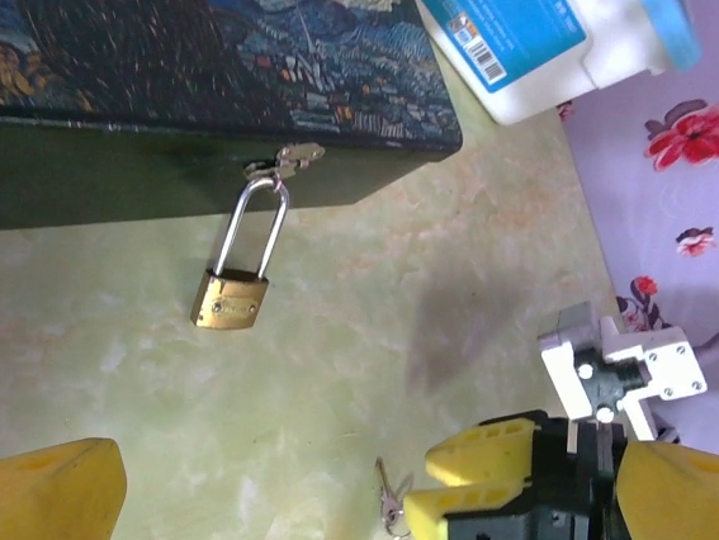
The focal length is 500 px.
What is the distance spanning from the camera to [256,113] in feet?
0.579

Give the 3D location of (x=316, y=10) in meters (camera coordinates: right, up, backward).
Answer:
(-0.019, 0.113, -0.219)

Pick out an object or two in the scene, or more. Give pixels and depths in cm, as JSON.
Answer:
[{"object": "padlock", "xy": [230, 299], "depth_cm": 22.2}]

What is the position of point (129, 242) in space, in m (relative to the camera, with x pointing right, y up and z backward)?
(-0.101, 0.012, -0.219)

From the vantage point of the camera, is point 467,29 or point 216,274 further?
point 467,29

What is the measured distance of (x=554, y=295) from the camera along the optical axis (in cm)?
51.4

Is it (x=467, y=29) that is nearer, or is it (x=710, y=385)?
(x=467, y=29)

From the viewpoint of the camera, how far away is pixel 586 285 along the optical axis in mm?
585

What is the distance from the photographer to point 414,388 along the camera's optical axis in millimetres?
321

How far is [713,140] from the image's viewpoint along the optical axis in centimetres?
63.2

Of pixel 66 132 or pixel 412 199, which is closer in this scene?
pixel 66 132

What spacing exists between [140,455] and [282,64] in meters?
0.164

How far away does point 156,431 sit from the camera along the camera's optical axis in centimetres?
20.3

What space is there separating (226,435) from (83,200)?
0.116 meters

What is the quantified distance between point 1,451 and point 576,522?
0.208m

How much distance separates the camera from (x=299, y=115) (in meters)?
0.192

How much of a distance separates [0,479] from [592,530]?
8.14 inches

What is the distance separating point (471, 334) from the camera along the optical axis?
38.6 cm
